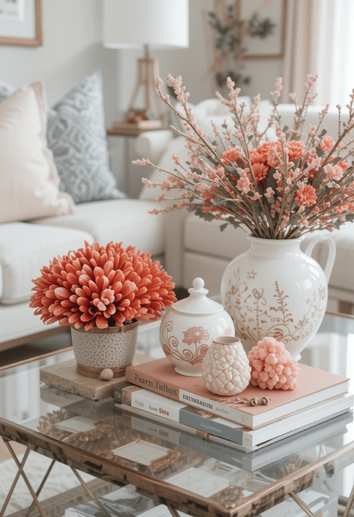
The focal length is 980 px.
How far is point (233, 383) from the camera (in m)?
1.408
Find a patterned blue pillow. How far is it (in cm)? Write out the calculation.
Position in the image: (82, 143)
Edge pixels: (76, 86), (88, 200)
Apparent size = sqrt((88 - 76)^2 + (200 - 86)^2) = 115 px
True size ≈ 36.2 cm
Distance = focal length * true size / apparent size = 980 * 36.2 / 115 = 308.5 cm
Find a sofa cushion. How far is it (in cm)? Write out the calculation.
Position in the image: (117, 222)
Edge pixels: (34, 220), (163, 230)
Apparent size = sqrt((163 - 34)^2 + (230 - 220)^2) = 129 px
True size ≈ 38.3 cm
Distance = focal length * true size / apparent size = 980 * 38.3 / 129 = 291.0 cm
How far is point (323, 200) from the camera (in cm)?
153.5
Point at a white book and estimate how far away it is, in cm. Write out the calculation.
Position in the image: (223, 424)
Edge pixels: (116, 407), (348, 409)
Apparent size = sqrt((348 - 116)^2 + (409 - 407)^2) = 232 px
True size ≈ 33.9 cm
Distance = focal length * true size / apparent size = 980 * 33.9 / 232 = 143.2 cm
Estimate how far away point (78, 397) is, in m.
1.550
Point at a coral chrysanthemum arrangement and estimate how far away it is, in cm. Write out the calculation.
Position in the image: (102, 288)
Edge pixels: (32, 295), (173, 283)
Apparent size = sqrt((173 - 32)^2 + (295 - 283)^2) = 142 px
True size ≈ 21.9 cm
Distance = focal length * true size / apparent size = 980 * 21.9 / 142 = 151.1 cm
